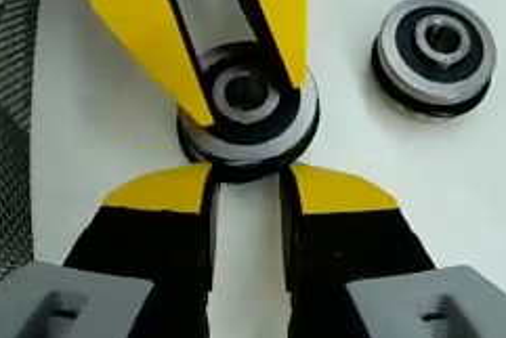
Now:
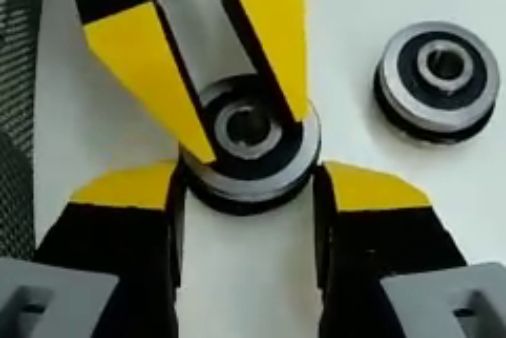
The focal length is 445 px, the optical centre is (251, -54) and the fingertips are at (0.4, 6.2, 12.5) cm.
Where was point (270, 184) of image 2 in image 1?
[265, 150]
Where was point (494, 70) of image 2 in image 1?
[490, 46]
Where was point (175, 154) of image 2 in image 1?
[173, 116]
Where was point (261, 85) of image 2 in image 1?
[260, 51]
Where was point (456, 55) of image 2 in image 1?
[454, 30]
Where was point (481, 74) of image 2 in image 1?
[478, 50]
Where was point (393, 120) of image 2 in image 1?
[390, 92]
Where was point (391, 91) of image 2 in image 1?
[389, 62]
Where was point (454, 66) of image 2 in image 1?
[451, 40]
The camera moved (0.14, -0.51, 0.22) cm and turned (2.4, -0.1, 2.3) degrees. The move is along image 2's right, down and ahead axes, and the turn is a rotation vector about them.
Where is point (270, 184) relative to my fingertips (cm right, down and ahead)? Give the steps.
Same point in image 1: (265, 150)
Lens distortion: too large to triangulate
Depth: about 11.0 cm
Right of the camera: about 0.5 cm
Down from the camera: about 6.6 cm
From the fingertips = (right, down, depth) - fingertips = (0.5, 6.6, 11.0) - (0.4, 6.2, 12.5) = (0.1, 0.4, -1.5) cm
Between the fingers? yes
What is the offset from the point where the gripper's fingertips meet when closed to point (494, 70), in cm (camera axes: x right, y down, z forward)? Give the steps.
Same point in image 1: (490, 46)
Lens distortion: too large to triangulate
Depth: about 13.1 cm
Right of the camera: about 8.2 cm
Down from the camera: about 4.2 cm
From the fingertips = (right, down, depth) - fingertips = (8.2, 4.2, 13.1) - (0.4, 6.2, 12.5) = (7.8, -2.0, 0.6) cm
Between the fingers? no
